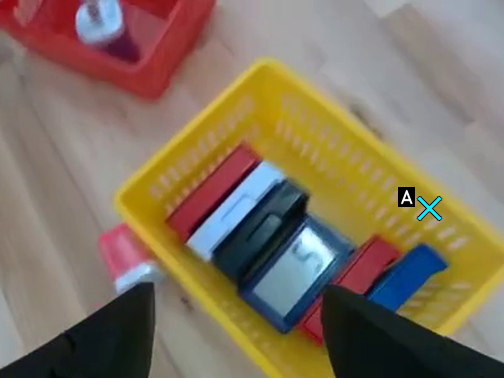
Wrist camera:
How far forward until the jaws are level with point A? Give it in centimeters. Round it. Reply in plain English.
It's 9cm.
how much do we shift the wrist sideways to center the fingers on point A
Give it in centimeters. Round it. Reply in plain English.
Looks like 10cm right.
